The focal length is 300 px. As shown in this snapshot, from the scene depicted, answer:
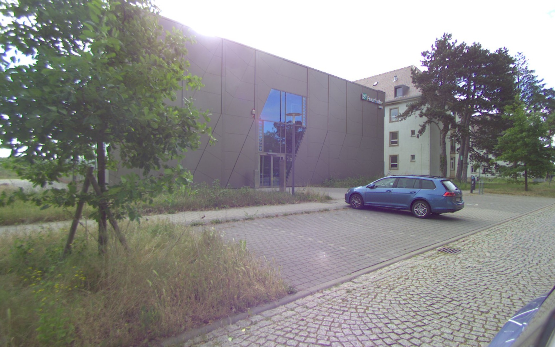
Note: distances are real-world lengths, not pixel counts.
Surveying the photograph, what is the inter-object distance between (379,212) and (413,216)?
1.20 meters

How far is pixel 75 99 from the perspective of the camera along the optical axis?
3614 millimetres

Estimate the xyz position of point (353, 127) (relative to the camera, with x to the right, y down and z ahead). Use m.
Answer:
(7.53, -4.41, 29.72)

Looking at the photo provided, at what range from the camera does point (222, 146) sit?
2017 cm

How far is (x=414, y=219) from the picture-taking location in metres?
10.3

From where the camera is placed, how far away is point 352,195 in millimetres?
13015

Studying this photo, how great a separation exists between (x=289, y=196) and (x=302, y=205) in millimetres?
1501

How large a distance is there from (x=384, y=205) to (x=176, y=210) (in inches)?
306

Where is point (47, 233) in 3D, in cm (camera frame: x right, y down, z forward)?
(-438, 109, 573)

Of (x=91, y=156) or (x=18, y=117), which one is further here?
(x=91, y=156)

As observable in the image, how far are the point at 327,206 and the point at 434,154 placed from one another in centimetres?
3571

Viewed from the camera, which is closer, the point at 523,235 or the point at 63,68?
the point at 63,68

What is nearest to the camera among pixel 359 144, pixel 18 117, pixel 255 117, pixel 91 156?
pixel 18 117

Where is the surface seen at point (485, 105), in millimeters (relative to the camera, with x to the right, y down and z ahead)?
(22868, -7193, 33080)

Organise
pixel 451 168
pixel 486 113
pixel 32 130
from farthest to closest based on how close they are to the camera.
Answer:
pixel 451 168 > pixel 486 113 > pixel 32 130

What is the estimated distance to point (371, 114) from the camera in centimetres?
3173

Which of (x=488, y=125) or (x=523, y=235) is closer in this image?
(x=523, y=235)

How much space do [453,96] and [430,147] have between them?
25.4 feet

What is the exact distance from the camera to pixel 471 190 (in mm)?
26669

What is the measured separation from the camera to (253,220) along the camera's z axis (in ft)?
30.1

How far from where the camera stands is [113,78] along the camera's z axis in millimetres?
3663

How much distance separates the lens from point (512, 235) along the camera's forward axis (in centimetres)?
762

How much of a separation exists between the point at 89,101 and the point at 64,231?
11.5 feet
